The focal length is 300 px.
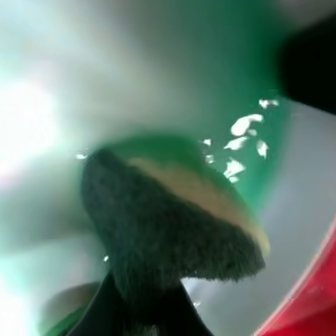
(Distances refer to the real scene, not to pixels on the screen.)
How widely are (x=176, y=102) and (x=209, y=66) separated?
1.2 centimetres

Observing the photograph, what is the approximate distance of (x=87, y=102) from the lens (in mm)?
67

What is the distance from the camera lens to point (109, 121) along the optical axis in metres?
0.072

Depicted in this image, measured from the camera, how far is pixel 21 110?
2.42 inches

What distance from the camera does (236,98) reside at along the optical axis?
83 mm

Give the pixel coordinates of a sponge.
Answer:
(170, 224)

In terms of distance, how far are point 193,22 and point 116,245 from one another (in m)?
0.054

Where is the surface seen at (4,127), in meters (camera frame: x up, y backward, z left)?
(0.009, -0.062, 0.035)

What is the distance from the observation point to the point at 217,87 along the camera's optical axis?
79mm

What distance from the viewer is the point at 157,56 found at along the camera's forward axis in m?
0.069

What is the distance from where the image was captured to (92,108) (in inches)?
2.69

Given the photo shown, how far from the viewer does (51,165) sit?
0.229 ft

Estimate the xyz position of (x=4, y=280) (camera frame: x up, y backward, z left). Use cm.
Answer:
(-3.0, -7.7, 4.4)

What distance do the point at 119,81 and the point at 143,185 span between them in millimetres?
25

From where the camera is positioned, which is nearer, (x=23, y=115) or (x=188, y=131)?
(x=23, y=115)

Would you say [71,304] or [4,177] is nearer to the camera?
[4,177]
